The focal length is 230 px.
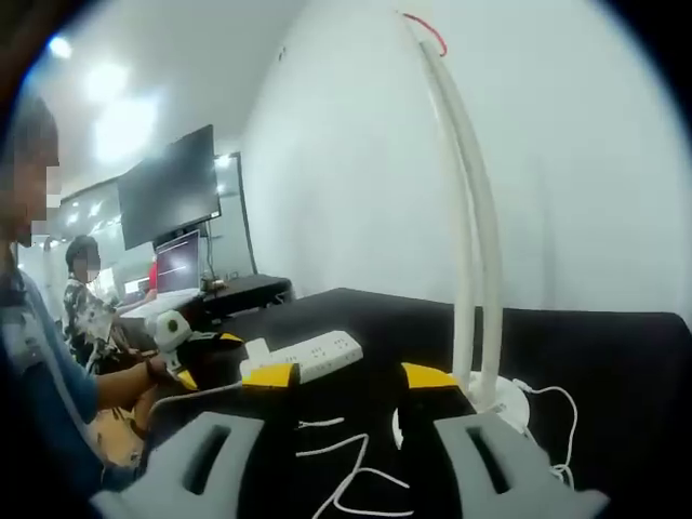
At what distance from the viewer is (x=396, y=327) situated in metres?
0.47

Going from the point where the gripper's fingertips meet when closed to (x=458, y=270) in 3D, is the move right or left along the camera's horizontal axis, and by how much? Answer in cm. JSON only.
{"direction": "right", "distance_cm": 7.2}

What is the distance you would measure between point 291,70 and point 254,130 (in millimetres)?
965

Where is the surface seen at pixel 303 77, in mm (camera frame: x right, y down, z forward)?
(-241, -1000, 925)

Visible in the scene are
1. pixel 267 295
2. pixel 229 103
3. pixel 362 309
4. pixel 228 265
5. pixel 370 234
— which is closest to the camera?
pixel 362 309

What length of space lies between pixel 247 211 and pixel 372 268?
2236mm

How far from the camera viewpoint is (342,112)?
745mm

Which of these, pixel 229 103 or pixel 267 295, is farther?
pixel 229 103

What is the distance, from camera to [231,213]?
2.54 meters

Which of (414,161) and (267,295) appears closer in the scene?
(414,161)

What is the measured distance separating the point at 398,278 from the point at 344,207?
353 mm

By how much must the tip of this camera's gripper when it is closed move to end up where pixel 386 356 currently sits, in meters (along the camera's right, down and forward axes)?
(0.053, 0.102, 0.231)

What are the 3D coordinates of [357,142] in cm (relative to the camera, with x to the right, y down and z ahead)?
(3.3, -41.7, 72.0)

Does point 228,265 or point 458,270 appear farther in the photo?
point 228,265

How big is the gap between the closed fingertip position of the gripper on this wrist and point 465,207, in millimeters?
122

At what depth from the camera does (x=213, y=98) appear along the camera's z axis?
5.002 ft

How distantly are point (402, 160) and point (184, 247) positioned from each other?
2.823ft

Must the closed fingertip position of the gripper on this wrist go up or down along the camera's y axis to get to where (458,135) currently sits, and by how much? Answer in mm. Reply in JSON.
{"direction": "up", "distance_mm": 155}

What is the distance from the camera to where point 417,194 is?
0.57 m

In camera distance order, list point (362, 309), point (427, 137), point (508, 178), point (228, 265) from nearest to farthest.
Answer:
point (508, 178), point (427, 137), point (362, 309), point (228, 265)

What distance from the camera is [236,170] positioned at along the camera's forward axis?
8.281 ft

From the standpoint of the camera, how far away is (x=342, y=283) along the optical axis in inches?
38.94

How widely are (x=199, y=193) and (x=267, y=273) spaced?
1536mm

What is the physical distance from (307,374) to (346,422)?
4.58 inches

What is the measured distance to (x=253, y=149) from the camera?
1.89 meters

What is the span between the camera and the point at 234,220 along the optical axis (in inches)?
100.62

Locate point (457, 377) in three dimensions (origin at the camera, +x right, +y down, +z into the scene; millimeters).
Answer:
(96, 101, 166)
